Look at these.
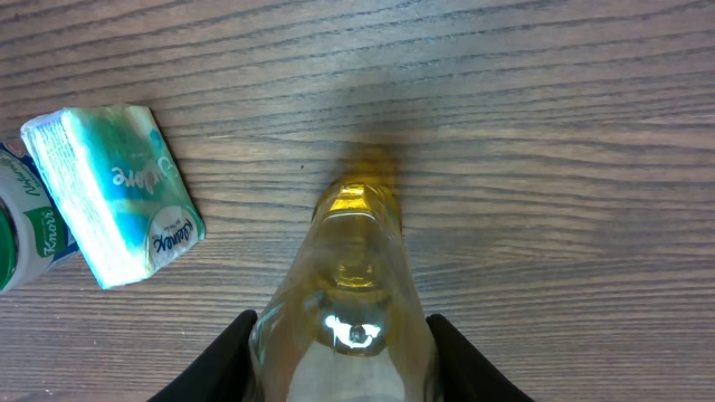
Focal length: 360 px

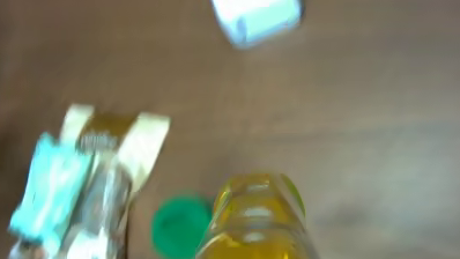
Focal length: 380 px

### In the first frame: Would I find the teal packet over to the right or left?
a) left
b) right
a) left

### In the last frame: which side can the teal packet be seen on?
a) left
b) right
a) left

